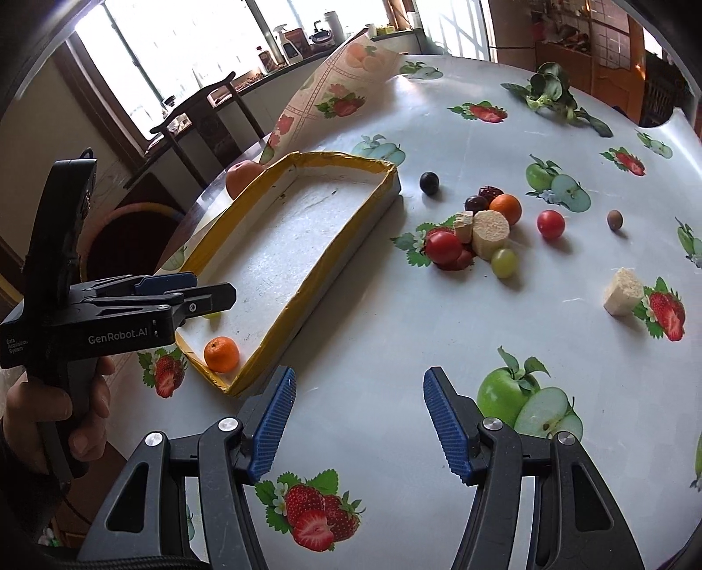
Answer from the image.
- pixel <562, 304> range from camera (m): 0.183
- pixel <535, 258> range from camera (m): 0.214
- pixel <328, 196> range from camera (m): 0.338
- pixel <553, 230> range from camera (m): 0.204
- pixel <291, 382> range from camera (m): 0.110
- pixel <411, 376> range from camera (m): 0.195
